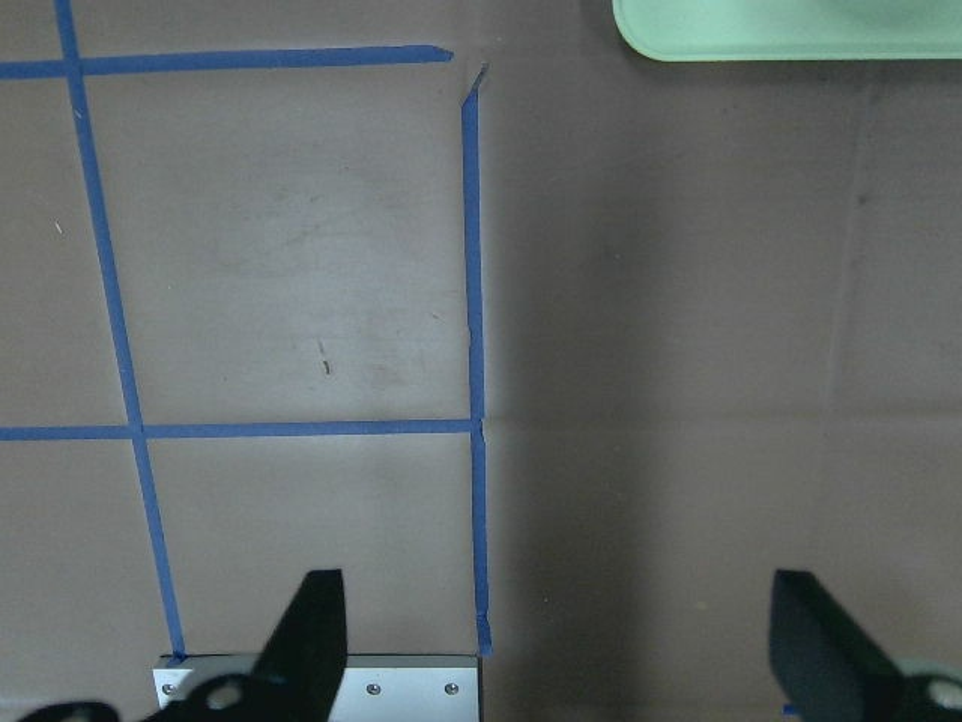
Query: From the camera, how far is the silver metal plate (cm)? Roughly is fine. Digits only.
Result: 55
